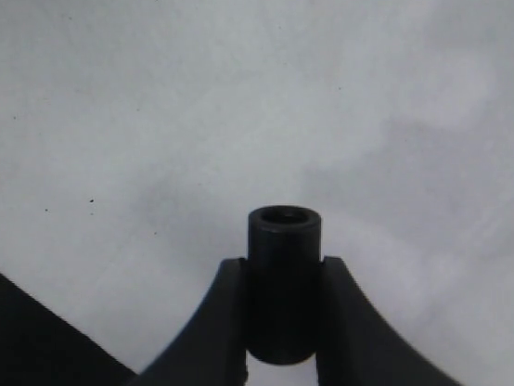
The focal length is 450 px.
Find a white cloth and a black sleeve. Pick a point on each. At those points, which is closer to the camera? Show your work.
White cloth: at (117, 88), depth ≈ 22.4 cm
Black sleeve: at (283, 305), depth ≈ 10.6 cm
Compare the depths: 10.6 < 22.4
Closer: black sleeve
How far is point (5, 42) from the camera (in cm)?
21.9
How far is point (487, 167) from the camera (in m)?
0.235
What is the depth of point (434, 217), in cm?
23.9
